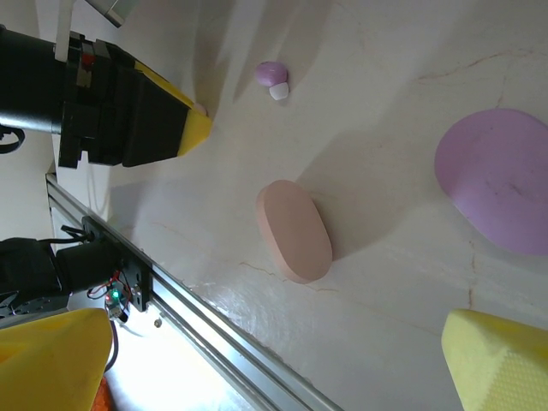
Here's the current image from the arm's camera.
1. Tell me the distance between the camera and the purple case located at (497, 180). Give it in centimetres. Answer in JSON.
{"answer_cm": 12}
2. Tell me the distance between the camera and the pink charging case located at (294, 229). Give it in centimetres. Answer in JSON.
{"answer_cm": 18}
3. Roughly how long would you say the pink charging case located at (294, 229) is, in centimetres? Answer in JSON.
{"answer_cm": 6}
